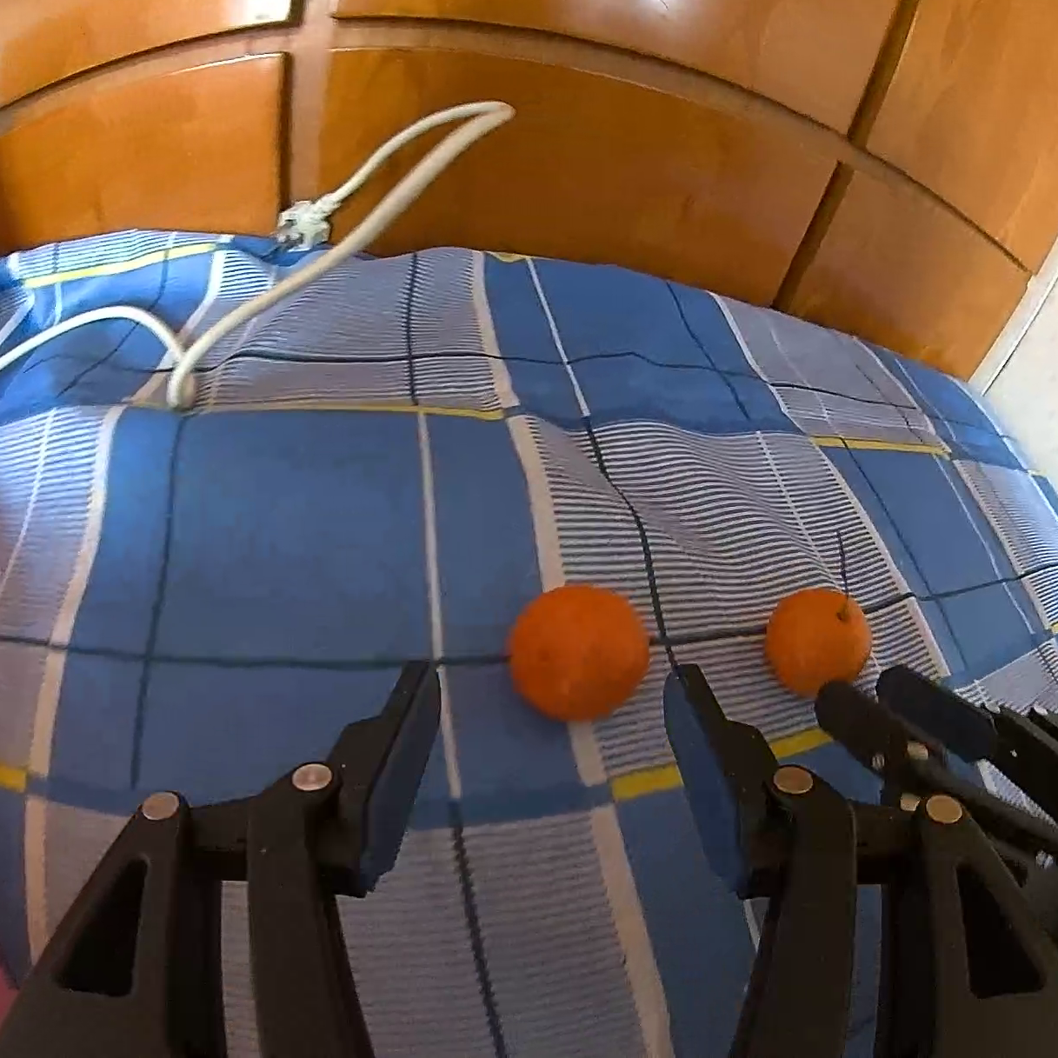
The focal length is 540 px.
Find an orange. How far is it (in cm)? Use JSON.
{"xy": [581, 651], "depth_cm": 13.5}
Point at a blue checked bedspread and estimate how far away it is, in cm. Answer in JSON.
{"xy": [151, 596], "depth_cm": 13.7}
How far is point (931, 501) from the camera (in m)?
0.271
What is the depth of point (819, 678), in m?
0.160
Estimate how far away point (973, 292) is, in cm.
40.4
